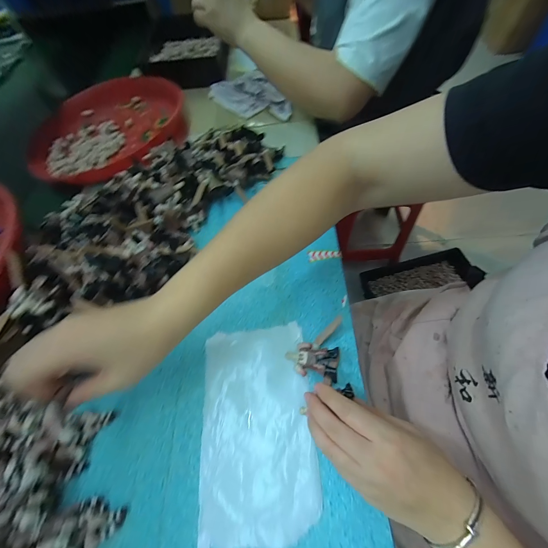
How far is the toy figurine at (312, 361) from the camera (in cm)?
28.6
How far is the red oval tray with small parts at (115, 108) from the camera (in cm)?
49.3
